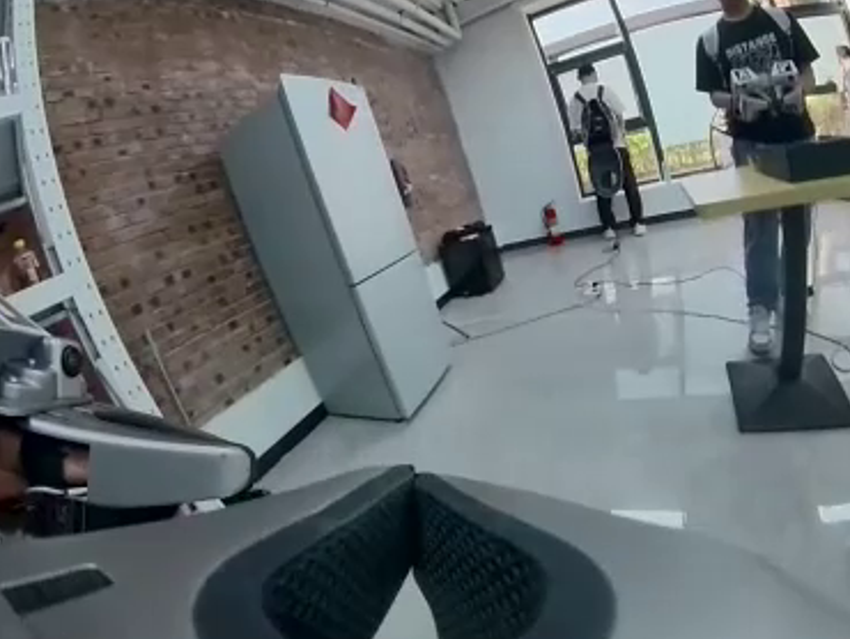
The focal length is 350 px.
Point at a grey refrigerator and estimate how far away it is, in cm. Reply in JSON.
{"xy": [334, 270], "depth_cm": 132.1}
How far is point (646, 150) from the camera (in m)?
2.998
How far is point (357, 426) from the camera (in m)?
1.491
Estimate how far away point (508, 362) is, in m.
1.574
